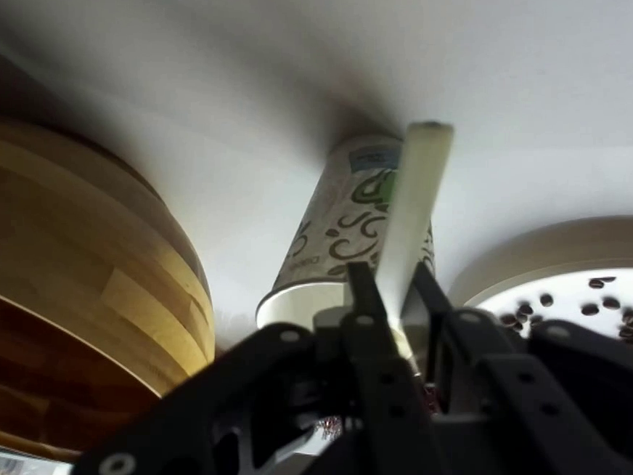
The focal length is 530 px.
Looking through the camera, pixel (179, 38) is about 27.0 cm away.
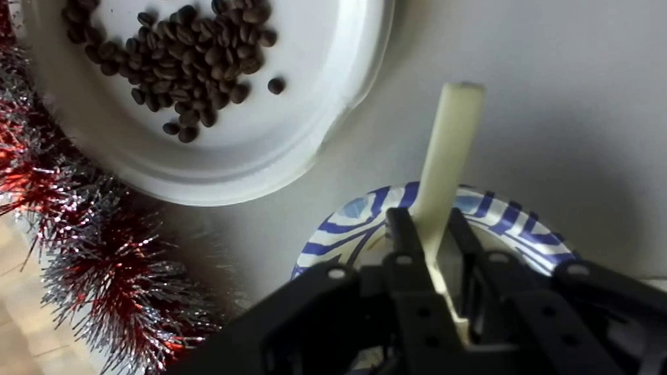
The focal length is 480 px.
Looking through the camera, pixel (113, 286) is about 27.7 cm away.
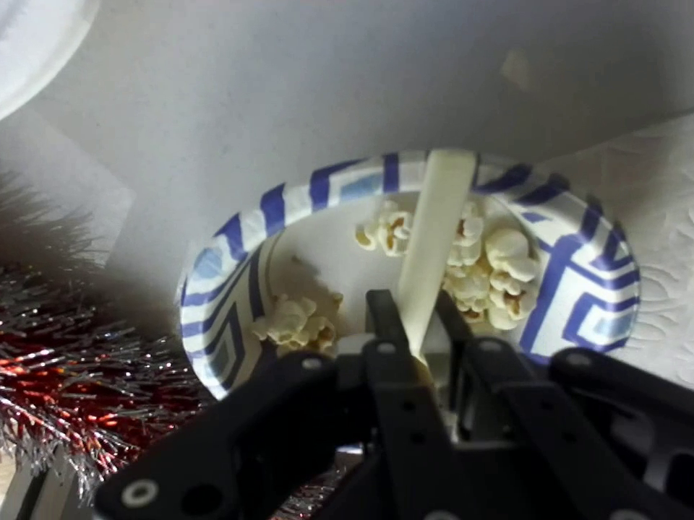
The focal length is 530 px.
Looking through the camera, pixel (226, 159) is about 17.0 cm away.
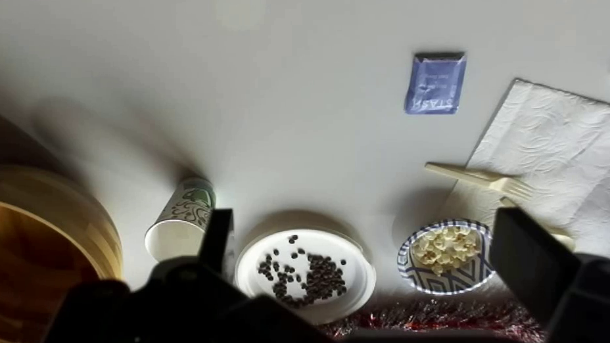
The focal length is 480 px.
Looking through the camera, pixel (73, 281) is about 75.2 cm away.
